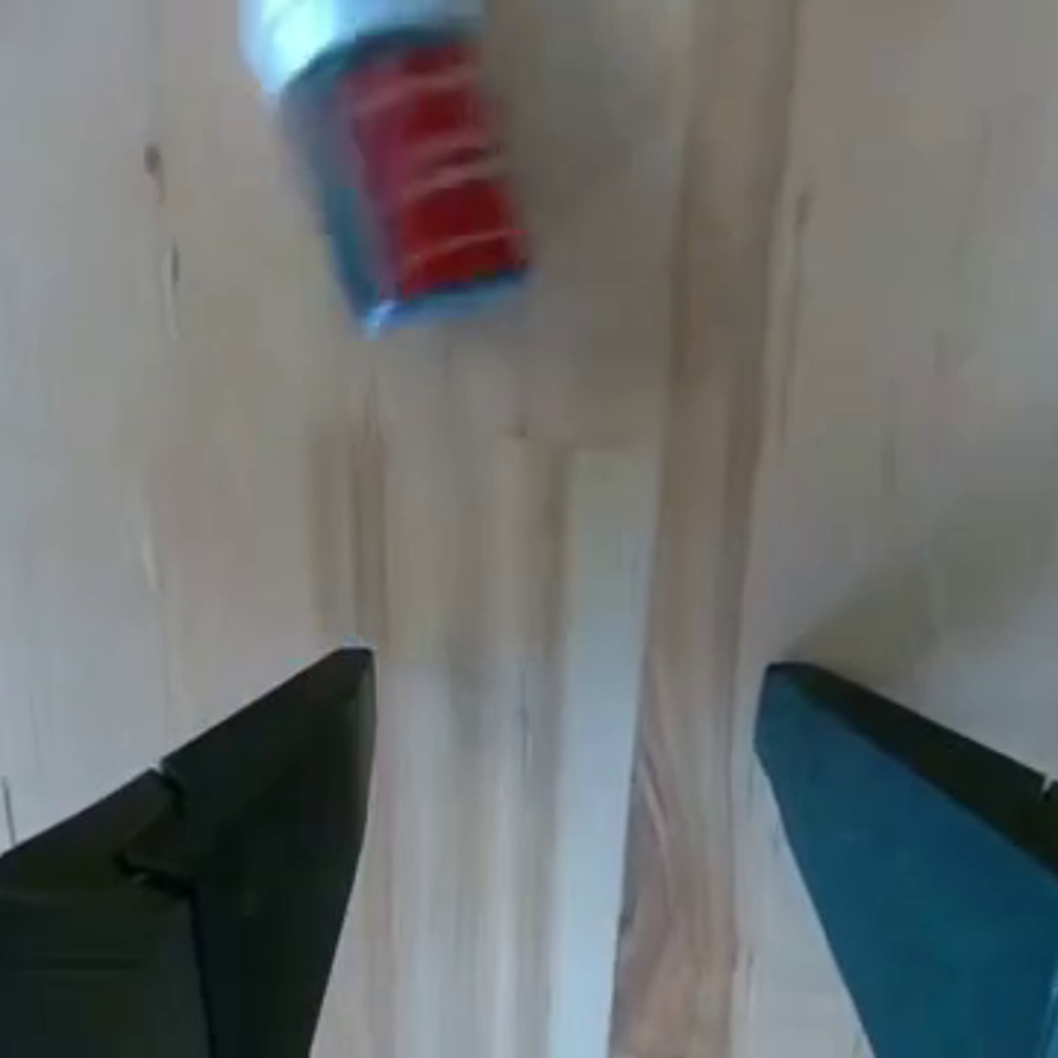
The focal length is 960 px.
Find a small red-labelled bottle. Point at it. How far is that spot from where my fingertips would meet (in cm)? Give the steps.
Where the fingertips would meet: at (591, 703), depth ≈ 11.0 cm
Small red-labelled bottle: at (368, 72), depth ≈ 7.9 cm
Forward = object depth - fingertip depth = 7.9 - 11.0 = -3.1 cm
Right of the fingertips ≈ -2.1 cm
Down from the fingertips ≈ -5.8 cm
Straight-line distance = sqrt(forward^2 + right^2 + down^2) = sqrt((-3.1)^2 + (-2.1)^2 + (-5.8)^2) = 6.9 cm
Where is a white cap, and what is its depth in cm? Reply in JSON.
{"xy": [292, 48], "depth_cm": 8.1}
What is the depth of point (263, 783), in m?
0.071
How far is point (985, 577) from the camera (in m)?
0.095
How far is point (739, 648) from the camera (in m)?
0.101
